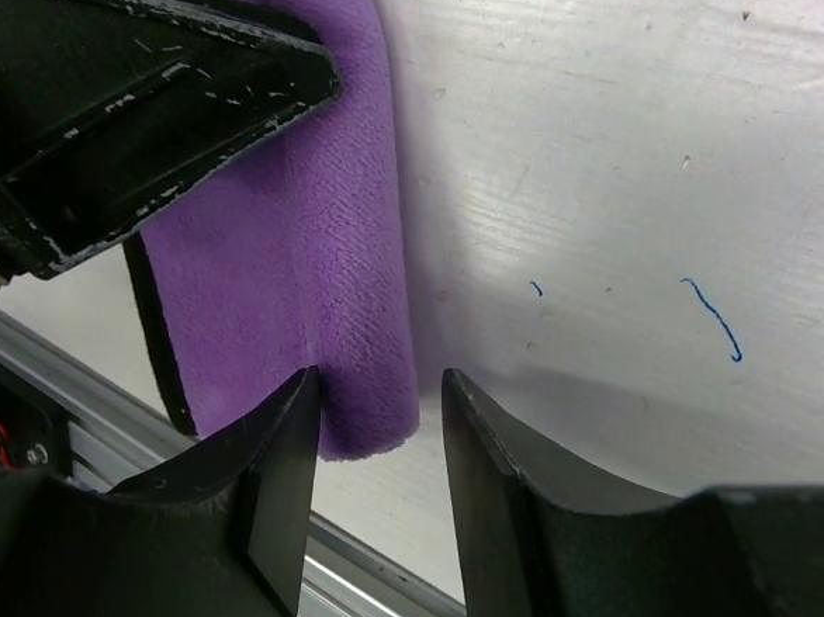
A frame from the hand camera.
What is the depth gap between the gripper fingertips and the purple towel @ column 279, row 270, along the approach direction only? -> about 1.9 inches
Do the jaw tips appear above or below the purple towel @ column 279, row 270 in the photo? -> below
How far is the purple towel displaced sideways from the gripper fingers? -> left 1.4 inches
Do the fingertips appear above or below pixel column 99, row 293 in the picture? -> below
